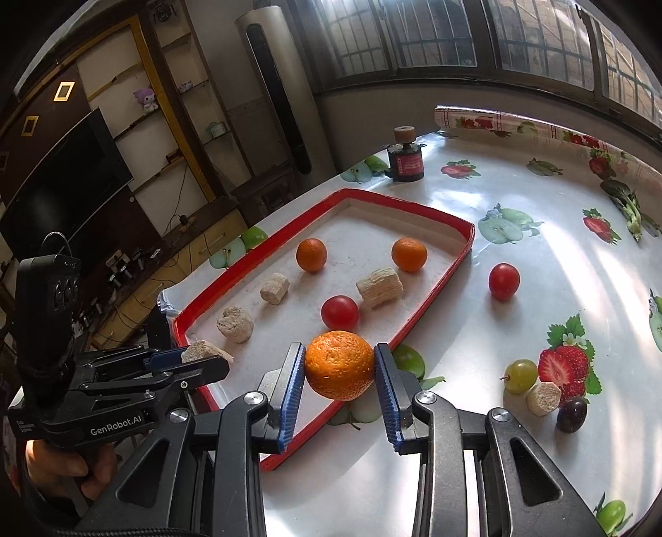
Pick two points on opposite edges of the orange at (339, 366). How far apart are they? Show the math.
Physical size ≈ 3.4 cm
Opposite edges: (339, 330), (339, 400)
Size in the image = 400 - 330 = 70 px
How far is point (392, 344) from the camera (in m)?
0.177
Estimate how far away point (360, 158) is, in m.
1.901
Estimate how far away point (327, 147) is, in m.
1.891
